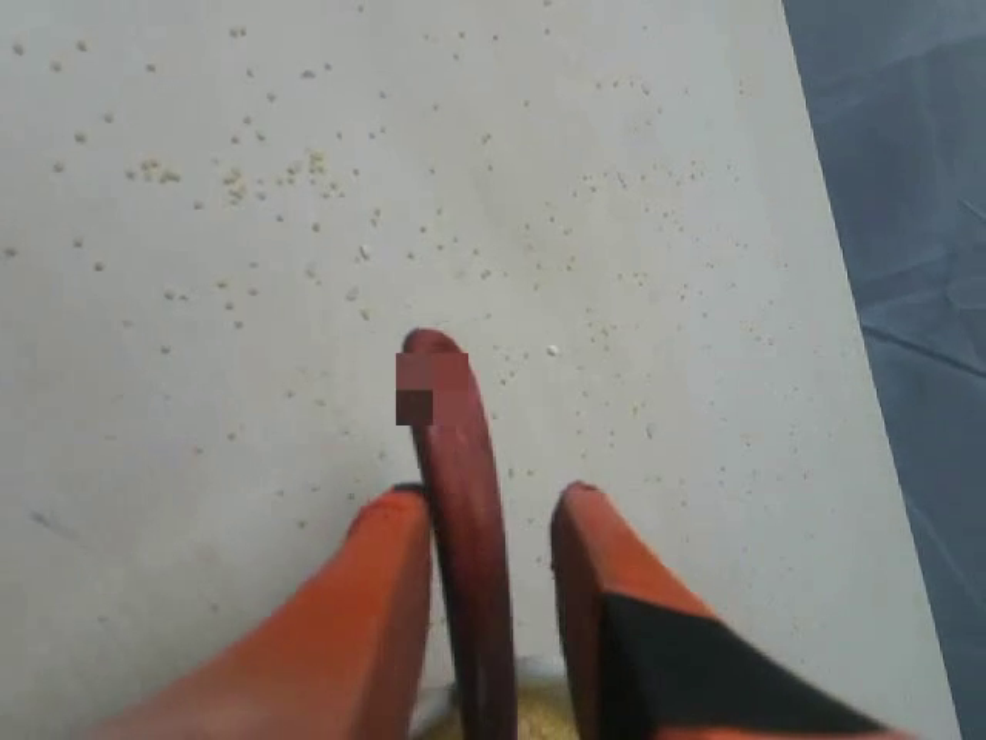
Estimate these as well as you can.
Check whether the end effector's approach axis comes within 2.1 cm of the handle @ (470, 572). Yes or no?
Yes
